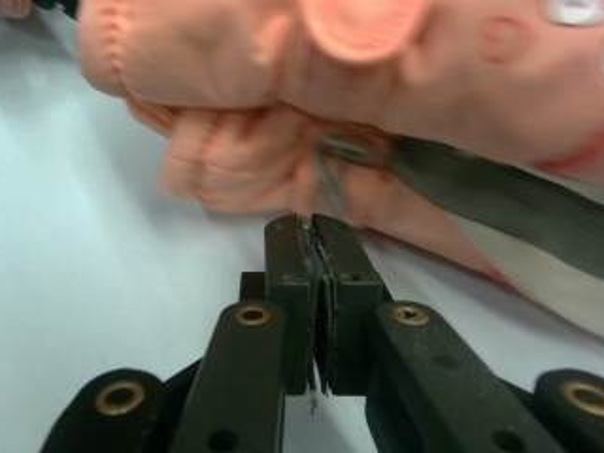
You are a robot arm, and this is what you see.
**How far is pixel (401, 257) from where the picture was taken? No need to be exact.**
I'd estimate 14 centimeters.

**Estimate the camera's range to the glove @ (399, 76). No need to be exact.**
Depth: 9 centimeters.

**Compute the depth of pixel (257, 57) in camera coordinates. No need to be exact.**
Maybe 9 centimeters.

**Of pixel (212, 197) and pixel (125, 23), which sits deeper in the scene?**
It's pixel (212, 197).

**Is pixel (68, 67) less than 10 centimeters out from the lens? (yes/no)**
no

**Report the depth value at pixel (229, 125). No need to be exact.**
I'd say 11 centimeters.

